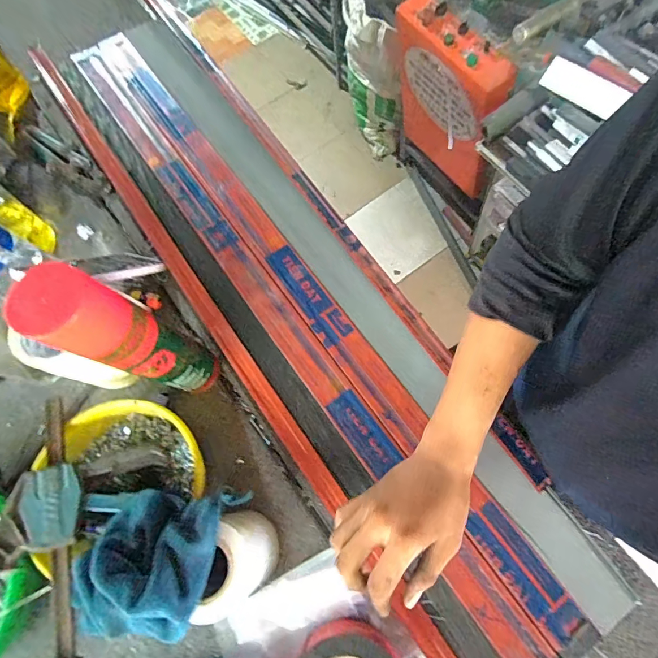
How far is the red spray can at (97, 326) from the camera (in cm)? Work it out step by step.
Endpoints: (10, 286), (218, 375)
Physical span: about 23.4 cm
Span in pixels = sqrt((218 - 10)^2 + (375 - 286)^2) = 226 px
Focal length: about 400 px
Distance from the camera = focal length * physical span / span in pixels = 400 * 23.4 / 226 = 41.4 cm
